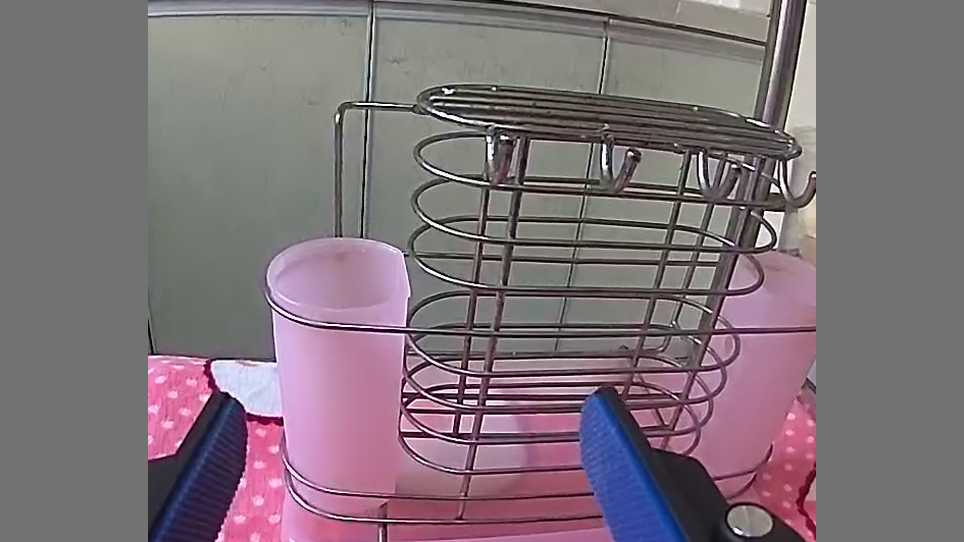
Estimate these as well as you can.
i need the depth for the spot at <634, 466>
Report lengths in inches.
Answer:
It's about 3.8 inches away.
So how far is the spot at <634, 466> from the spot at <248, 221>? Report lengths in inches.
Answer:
About 39.6 inches, straight-line.
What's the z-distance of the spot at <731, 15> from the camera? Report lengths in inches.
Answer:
About 40.7 inches.
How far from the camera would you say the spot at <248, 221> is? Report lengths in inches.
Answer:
Maybe 39.6 inches.
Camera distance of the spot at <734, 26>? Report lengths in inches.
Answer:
About 41.2 inches from the camera.
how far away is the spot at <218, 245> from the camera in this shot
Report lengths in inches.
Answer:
Around 39.8 inches.
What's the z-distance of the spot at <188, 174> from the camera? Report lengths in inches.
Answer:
The camera is 37.1 inches from the spot at <188, 174>.
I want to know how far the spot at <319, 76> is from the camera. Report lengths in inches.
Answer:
I'd estimate 36.4 inches.
